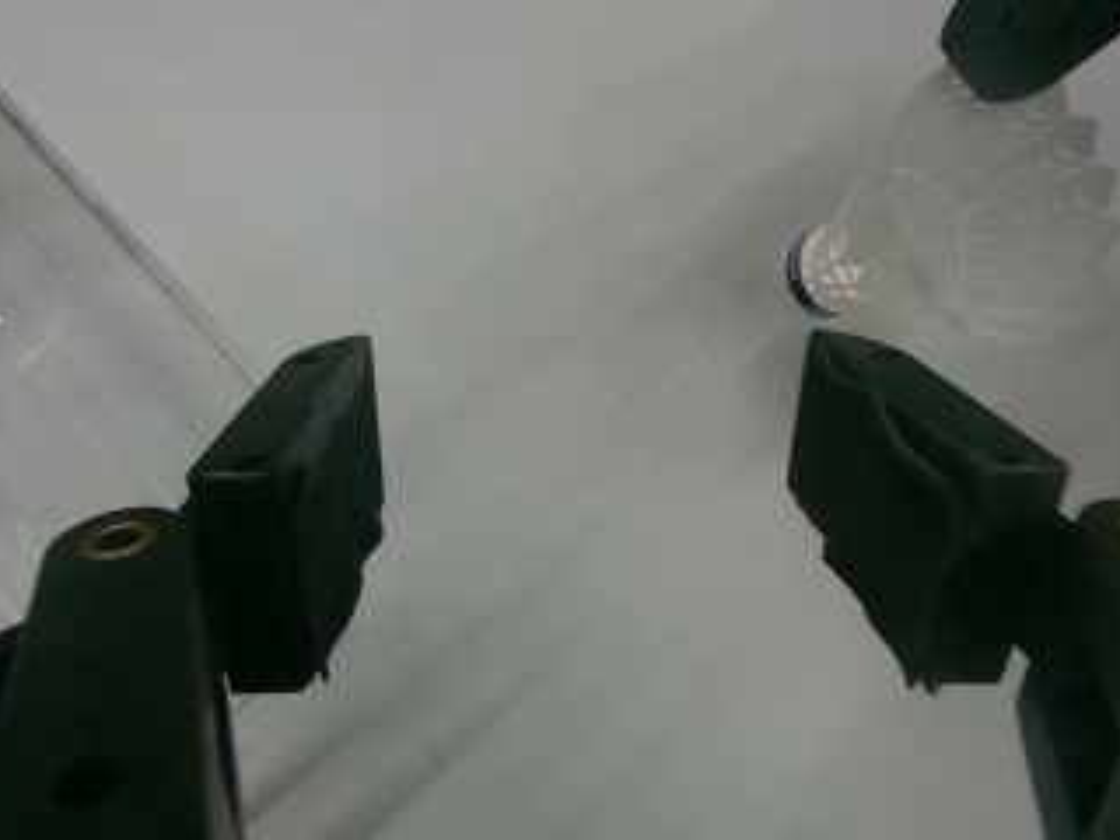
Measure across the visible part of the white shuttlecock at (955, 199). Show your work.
True size ≈ 5.0 cm
Edge pixels: (943, 309), (968, 90)
Apparent size = sqrt((968 - 943)^2 + (309 - 90)^2) = 220 px
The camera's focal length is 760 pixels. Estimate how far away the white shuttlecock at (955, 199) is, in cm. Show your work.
Distance from the camera = focal length * true size / apparent size = 760 * 5.0 / 220 = 17.3 cm
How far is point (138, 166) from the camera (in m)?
0.250
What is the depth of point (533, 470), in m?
0.214
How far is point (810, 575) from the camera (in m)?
0.210
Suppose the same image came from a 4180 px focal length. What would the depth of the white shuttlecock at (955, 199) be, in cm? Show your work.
Distance from the camera = focal length * true size / apparent size = 4180 * 5.0 / 220 = 95.0 cm
